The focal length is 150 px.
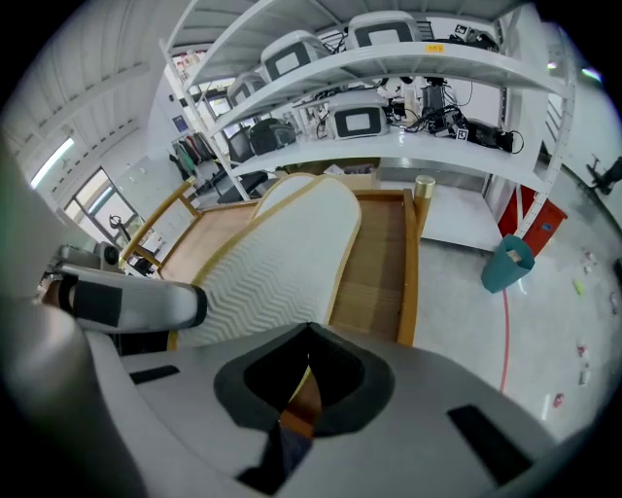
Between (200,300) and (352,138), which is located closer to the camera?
(200,300)

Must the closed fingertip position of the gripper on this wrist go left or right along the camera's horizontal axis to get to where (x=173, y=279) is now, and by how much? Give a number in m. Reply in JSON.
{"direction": "left", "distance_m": 0.334}

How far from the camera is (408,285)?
0.108 metres

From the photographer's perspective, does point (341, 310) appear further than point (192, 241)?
No

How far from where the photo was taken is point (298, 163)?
0.924 m

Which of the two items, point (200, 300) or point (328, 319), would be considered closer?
point (200, 300)

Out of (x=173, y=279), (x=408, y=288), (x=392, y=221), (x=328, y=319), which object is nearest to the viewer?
(x=408, y=288)

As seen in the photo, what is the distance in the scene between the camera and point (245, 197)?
4.005ft

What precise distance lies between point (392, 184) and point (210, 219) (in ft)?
4.161

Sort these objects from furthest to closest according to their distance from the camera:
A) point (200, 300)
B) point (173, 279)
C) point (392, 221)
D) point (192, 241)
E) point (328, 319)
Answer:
point (192, 241) > point (173, 279) > point (392, 221) > point (328, 319) > point (200, 300)

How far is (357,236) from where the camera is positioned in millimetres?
177

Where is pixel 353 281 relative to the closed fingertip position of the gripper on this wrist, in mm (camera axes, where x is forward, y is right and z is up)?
(37, 51, 24)

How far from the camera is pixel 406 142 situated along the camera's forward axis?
0.506 metres

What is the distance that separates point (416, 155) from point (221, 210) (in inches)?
30.22

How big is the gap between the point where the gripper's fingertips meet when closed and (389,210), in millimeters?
181

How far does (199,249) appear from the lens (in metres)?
0.323

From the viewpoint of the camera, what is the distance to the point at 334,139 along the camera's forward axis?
2.338 feet

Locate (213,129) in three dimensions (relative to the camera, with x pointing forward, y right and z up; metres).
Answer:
(0.720, -0.655, 0.845)

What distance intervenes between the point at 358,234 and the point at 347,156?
24.23 inches

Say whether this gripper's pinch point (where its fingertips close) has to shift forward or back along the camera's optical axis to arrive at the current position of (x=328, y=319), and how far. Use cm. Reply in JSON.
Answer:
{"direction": "forward", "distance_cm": 2.0}

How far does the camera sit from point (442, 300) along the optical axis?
0.583 m

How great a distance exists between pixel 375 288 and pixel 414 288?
3.5 cm

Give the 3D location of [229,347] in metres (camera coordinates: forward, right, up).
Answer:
(0.064, -0.042, -0.050)

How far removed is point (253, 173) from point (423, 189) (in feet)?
5.721

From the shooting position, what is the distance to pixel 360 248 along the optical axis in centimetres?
16.5

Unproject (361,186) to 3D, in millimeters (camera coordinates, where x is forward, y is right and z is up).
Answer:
(713, 274, 354)

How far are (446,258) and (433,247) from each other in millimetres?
102
